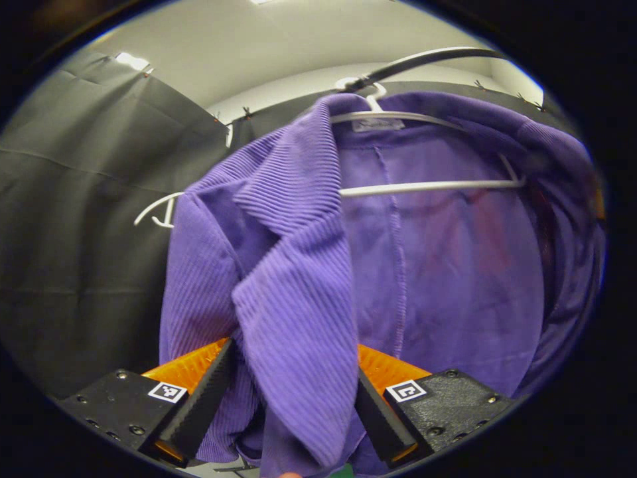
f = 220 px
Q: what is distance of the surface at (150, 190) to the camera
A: Approx. 52.5 cm
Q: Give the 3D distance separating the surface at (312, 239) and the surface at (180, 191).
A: Approx. 76.7 cm
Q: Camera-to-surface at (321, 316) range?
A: Approx. 9.2 cm
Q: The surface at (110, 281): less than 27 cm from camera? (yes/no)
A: No
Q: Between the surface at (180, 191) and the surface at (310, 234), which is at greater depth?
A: The surface at (180, 191)
